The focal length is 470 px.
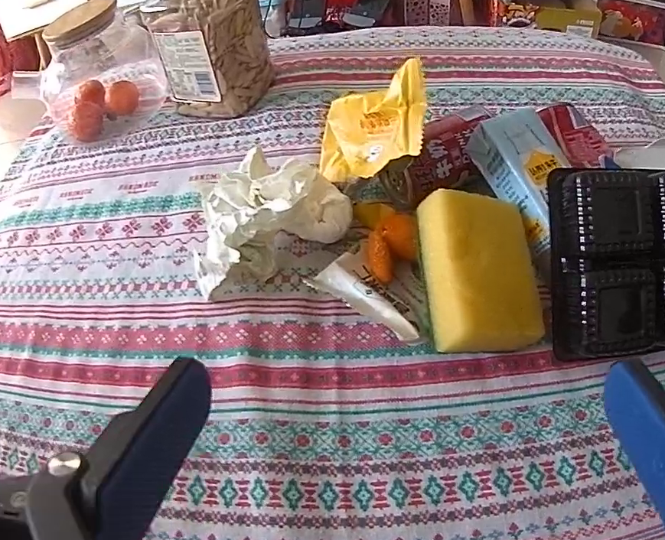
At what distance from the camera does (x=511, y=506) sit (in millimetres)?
204

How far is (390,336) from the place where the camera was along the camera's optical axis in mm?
276

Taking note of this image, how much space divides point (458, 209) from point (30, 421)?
30.8 centimetres

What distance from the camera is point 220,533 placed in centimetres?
21.2

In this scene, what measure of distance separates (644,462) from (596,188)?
0.180m

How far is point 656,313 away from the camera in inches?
8.44

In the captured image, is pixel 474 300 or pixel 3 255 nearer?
pixel 474 300

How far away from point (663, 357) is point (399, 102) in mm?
227

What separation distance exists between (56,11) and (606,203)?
56.66 inches

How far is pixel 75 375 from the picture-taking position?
0.279 m

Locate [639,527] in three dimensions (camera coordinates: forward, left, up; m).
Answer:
(0.180, -0.151, -0.140)

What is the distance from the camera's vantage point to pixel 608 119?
14.65 inches

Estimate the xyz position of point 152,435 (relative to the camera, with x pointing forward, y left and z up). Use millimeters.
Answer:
(91, 39, -35)

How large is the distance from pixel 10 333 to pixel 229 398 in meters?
0.201

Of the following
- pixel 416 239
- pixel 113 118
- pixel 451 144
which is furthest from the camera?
pixel 113 118

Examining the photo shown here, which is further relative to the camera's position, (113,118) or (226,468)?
(113,118)

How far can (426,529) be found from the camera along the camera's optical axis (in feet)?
0.672

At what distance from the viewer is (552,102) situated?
0.397 m

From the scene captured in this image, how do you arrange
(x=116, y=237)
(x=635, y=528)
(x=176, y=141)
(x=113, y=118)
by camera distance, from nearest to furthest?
(x=635, y=528) < (x=116, y=237) < (x=176, y=141) < (x=113, y=118)

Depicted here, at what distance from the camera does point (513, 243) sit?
252mm

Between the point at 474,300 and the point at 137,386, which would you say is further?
the point at 137,386

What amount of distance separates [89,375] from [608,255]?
0.325 meters

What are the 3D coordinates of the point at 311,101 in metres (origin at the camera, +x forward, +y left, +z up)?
(0.419, 0.023, 0.156)
